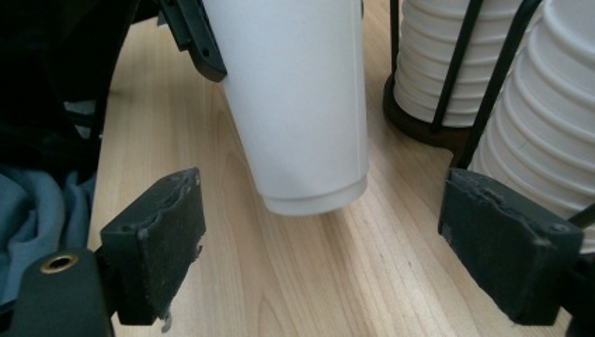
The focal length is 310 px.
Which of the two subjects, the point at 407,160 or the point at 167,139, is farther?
the point at 167,139

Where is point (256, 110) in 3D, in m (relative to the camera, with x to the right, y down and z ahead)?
(-0.018, -0.026, 0.137)

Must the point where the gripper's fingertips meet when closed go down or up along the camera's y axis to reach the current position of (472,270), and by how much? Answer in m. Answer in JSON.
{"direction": "down", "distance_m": 0.021}

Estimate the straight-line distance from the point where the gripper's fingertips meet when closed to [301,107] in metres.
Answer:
0.039

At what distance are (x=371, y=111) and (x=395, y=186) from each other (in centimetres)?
8.0

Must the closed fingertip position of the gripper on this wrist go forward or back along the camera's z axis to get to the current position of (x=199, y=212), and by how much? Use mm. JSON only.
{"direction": "back", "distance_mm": 18}

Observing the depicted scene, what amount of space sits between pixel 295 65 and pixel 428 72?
12.4 cm

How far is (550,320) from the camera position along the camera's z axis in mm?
65

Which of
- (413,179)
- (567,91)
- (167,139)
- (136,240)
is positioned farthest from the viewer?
(167,139)

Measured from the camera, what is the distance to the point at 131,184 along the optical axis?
26.8 cm

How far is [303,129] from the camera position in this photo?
0.447 feet

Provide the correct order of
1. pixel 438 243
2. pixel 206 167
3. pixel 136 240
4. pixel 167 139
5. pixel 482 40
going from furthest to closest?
pixel 167 139 → pixel 206 167 → pixel 438 243 → pixel 482 40 → pixel 136 240

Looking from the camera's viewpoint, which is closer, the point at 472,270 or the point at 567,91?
the point at 472,270

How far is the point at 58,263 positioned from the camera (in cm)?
6.2

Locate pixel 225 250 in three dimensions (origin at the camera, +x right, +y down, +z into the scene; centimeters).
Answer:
(-5.1, 5.8, 21.6)

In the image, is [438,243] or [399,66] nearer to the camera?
[438,243]

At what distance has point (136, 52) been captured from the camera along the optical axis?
40.4cm

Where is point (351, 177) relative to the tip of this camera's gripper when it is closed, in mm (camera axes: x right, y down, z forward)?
(18, -2, 40)

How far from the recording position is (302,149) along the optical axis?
140mm

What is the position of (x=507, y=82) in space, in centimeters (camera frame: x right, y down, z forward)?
(10.4, -4.2, 14.9)

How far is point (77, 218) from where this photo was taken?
0.249 meters

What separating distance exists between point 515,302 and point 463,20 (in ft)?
0.497

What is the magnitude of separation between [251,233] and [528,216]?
0.588ft

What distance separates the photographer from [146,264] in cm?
6.4

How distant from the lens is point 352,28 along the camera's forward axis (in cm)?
12.8

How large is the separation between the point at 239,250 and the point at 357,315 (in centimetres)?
8.8

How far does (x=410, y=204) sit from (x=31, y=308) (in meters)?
0.205
